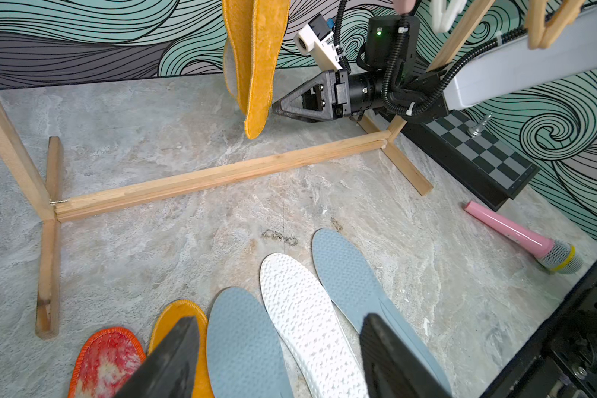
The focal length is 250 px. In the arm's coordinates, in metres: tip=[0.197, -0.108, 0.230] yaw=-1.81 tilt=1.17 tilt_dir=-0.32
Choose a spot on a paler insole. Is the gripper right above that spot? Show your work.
Paler insole: pixel (298, 305)
Spot straight below the gripper: (240, 376)
Error right in the picture ~ 0.069 m
Error up in the picture ~ 0.071 m
Picture right, in the arm's axes = (cos(yaw), sin(yaw)) = (cos(-1.81), sin(-1.81)) = (-0.237, -0.972)
Picture up, in the arm's axes = (-sin(yaw), cos(yaw)) = (0.972, -0.237)
Move = error right * picture right + error up * picture up = 0.069 * (-0.237, -0.972) + 0.071 * (0.972, -0.237) = (0.053, -0.084) m
Target = tip + move = (0.197, -0.108) + (0.053, -0.084) = (0.250, -0.192) m
Length of the move = sqrt(0.053**2 + (-0.084)**2) = 0.099 m
Lined up (within 0.02 m)? 0.099 >= 0.02, so no
